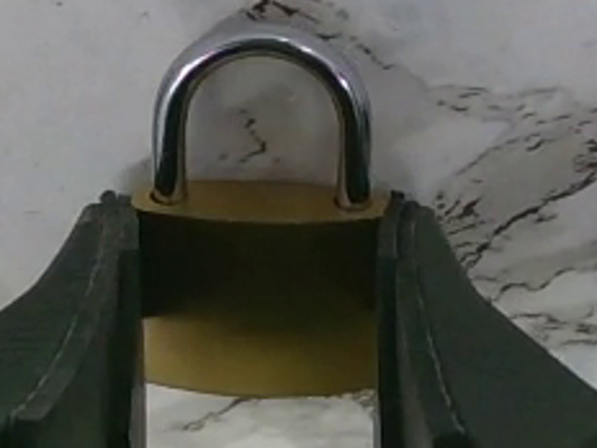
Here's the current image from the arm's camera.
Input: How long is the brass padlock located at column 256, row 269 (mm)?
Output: 55
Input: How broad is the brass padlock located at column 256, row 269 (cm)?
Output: 3.5
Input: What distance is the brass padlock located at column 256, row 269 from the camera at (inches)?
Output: 5.6
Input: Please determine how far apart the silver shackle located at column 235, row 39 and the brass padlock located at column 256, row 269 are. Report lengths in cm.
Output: 3.2
